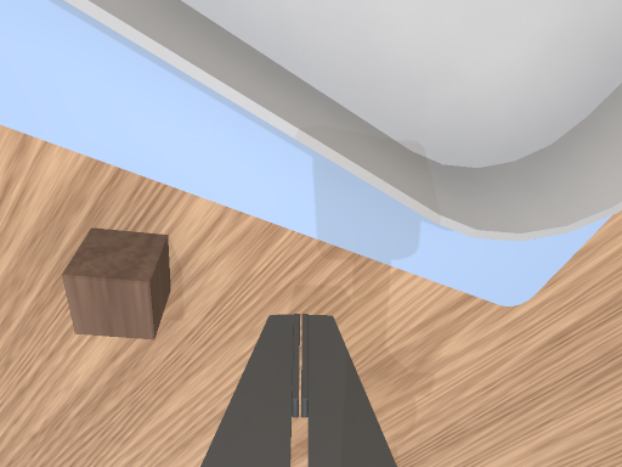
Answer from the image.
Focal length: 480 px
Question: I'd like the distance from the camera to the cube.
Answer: 16.8 centimetres

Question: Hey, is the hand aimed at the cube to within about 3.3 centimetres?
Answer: nope

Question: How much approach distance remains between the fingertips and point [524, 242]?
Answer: 5.3 centimetres

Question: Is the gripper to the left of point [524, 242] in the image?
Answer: yep

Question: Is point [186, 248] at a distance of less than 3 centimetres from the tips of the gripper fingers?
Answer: nope

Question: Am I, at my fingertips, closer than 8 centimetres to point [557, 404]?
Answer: nope

